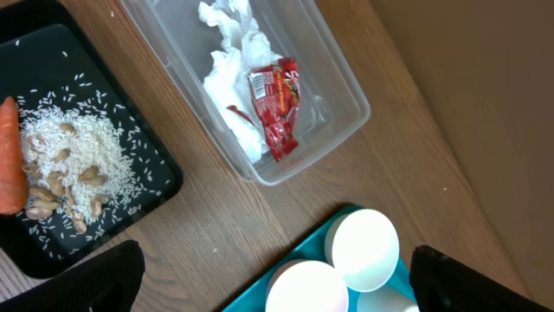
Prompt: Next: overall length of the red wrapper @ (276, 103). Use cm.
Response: 12.6

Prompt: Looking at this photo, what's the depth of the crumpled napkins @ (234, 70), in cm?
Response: 37.2

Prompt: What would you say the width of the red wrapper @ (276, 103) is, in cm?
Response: 5.9

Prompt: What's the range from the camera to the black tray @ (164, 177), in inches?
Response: 14.6

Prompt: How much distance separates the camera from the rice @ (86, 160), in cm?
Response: 33.2

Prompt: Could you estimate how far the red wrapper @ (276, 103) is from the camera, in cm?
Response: 39.3

